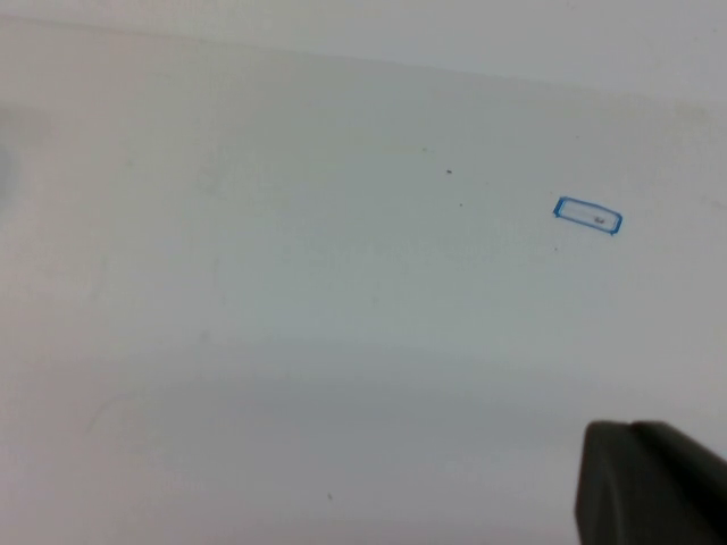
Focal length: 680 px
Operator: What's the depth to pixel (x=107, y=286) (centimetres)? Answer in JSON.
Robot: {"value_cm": 32.9}
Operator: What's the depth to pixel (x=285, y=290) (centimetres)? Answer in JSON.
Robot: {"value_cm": 34.0}
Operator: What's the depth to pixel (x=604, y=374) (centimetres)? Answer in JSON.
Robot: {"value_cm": 32.2}
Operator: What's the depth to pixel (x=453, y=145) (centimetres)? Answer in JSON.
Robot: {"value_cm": 45.2}
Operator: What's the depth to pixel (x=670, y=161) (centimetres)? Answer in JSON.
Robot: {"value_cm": 46.4}
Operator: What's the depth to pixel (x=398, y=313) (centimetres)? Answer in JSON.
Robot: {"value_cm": 33.6}
